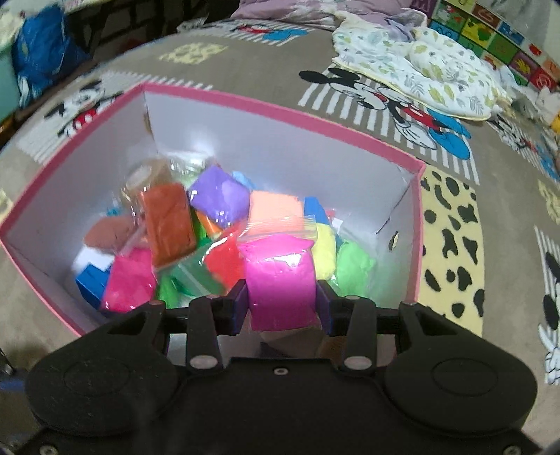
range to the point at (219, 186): 206 millimeters
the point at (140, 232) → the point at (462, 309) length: 320 millimeters
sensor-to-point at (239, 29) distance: 640 millimeters
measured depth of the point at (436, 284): 234 millimeters
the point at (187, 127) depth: 234 millimeters
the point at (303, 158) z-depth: 215 millimeters
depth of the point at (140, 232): 188 millimeters
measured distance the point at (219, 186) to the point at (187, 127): 84 millimeters
